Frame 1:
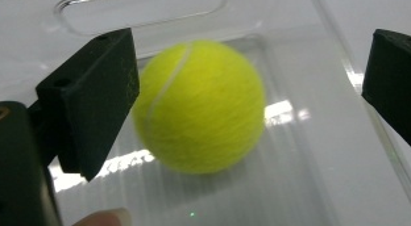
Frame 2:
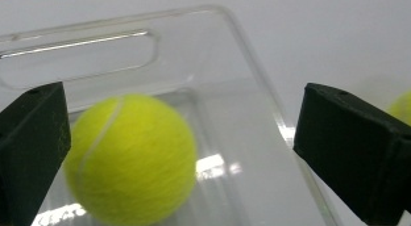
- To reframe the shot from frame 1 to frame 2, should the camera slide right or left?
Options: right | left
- right
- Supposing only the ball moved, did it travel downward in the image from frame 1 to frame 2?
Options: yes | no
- yes
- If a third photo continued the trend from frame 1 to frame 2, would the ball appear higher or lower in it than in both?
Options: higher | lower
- lower
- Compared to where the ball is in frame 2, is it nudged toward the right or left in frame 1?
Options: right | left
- right
